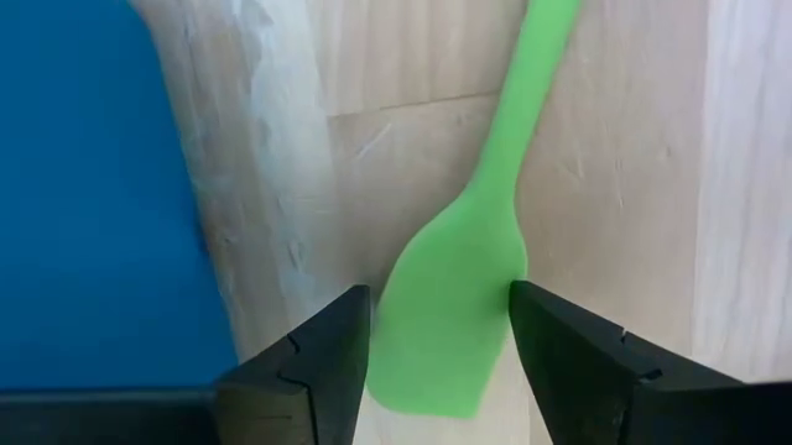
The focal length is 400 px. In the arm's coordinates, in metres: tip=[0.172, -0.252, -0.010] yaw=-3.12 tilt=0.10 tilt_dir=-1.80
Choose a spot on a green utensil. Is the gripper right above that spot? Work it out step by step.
Green utensil: at (441, 325)
Spot straight below the gripper: (436, 296)
Error right in the image ≈ 0.002 m
Error up in the image ≈ -0.007 m
Image right, in the arm's axes = (cos(yaw), sin(yaw)) = (cos(-3.12), sin(-3.12)) = (-1.000, -0.022)
Image up, in the arm's axes = (-sin(yaw), cos(yaw)) = (0.022, -1.000)
Move = error right * image right + error up * image up = 0.002 * (-1.000, -0.022) + (-0.007) * (0.022, -1.000) = (-0.002, 0.007) m
Goal = tip + move = (0.172, -0.252) + (-0.002, 0.007) = (0.170, -0.245) m
Length of the move = sqrt((-0.002)^2 + 0.007^2) = 0.007 m
Lined up (within 0.02 m)? 0.007 < 0.02, so yes
